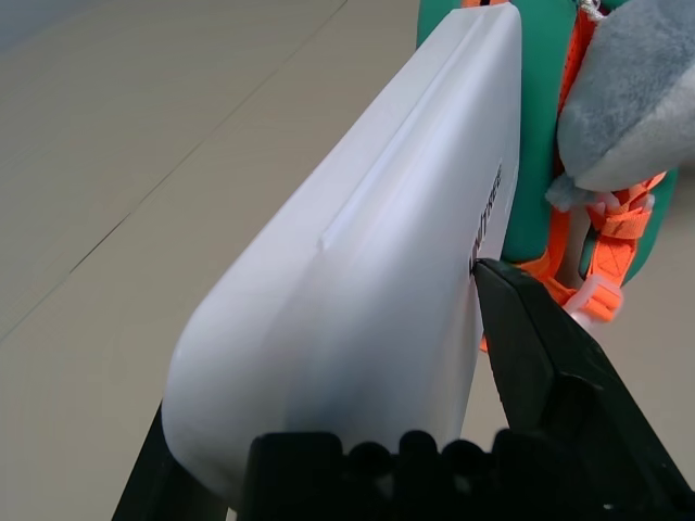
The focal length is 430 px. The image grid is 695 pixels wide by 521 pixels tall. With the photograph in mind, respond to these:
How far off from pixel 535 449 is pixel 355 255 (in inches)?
1.63

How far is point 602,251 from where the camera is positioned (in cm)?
25.8

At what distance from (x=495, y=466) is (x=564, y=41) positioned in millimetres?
190

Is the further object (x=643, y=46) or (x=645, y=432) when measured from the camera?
(x=643, y=46)

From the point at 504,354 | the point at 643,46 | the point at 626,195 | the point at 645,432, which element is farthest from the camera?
the point at 626,195

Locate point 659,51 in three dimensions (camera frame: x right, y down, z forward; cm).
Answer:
(11.1, -7.6, 15.2)

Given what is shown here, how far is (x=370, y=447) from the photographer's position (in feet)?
0.200

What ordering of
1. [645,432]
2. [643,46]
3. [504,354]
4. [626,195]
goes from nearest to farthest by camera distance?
[645,432] → [504,354] → [643,46] → [626,195]

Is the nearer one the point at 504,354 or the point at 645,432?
the point at 645,432

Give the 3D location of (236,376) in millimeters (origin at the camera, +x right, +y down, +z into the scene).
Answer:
(-18, 17, 66)

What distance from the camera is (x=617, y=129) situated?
0.551 feet

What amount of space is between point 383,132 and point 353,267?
1.78 inches

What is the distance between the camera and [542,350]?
8.1 centimetres

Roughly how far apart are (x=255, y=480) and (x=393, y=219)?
52mm

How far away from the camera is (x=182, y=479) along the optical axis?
7.1 centimetres

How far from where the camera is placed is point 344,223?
0.082m

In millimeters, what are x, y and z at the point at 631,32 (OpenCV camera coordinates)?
(108, -89, 162)

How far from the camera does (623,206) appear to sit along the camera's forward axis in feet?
0.767

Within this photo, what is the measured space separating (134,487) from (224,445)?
17 mm

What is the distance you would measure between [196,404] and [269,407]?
1.2 centimetres

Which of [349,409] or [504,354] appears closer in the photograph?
[349,409]

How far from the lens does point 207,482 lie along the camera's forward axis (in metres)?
0.070

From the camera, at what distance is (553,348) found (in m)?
0.081
